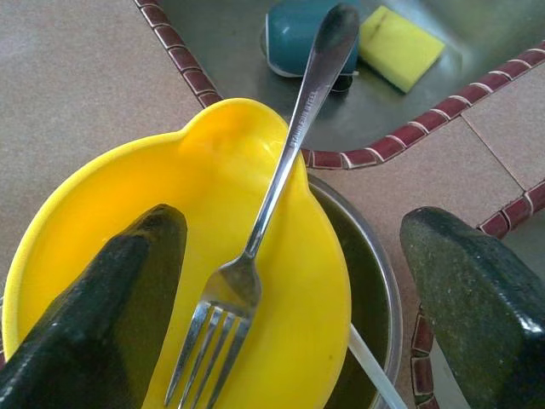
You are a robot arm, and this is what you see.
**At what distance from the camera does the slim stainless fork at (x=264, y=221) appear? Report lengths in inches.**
5.5 inches.

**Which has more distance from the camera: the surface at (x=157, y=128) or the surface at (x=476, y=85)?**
The surface at (x=476, y=85).

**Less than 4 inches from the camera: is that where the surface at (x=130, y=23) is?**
No.

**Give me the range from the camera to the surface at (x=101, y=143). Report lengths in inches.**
7.9 inches.

